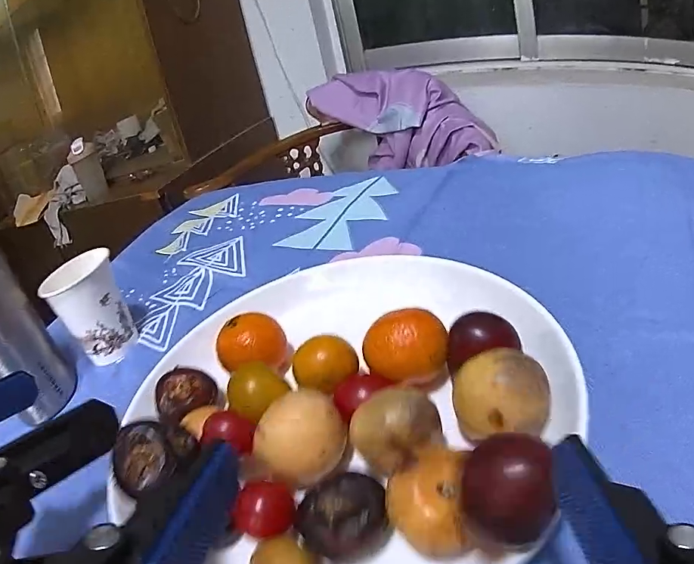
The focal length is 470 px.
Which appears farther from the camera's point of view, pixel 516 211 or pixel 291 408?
pixel 516 211

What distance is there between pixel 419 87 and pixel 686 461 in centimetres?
96.2

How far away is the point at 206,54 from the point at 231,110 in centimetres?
19.3

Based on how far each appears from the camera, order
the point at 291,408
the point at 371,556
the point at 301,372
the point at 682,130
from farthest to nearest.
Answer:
the point at 682,130 > the point at 301,372 > the point at 291,408 > the point at 371,556

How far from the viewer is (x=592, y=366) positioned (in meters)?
0.24

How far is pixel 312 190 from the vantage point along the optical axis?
0.55 meters

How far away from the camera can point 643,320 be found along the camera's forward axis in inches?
10.09

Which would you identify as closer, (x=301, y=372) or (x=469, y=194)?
(x=301, y=372)

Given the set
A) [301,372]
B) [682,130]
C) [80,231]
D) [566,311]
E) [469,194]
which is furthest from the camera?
[80,231]

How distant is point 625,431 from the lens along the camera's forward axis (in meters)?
0.20

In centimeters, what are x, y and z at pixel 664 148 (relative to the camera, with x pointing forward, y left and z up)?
(103.1, -85.9, 39.2)

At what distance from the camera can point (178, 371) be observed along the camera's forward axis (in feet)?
0.91

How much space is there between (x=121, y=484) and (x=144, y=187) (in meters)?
1.06

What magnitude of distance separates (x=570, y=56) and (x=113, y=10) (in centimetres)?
135.1

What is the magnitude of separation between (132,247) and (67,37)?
55.41 inches

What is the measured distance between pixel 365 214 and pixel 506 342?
0.859 feet

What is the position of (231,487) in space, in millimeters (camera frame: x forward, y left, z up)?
(108, 30, -51)

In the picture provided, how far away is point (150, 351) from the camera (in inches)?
14.53

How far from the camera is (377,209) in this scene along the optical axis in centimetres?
46.1

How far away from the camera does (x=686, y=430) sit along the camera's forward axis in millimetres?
184

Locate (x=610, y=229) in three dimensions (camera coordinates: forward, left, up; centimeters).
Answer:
(34.5, -21.9, 4.8)

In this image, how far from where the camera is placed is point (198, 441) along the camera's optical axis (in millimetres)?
209

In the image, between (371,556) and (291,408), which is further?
(291,408)
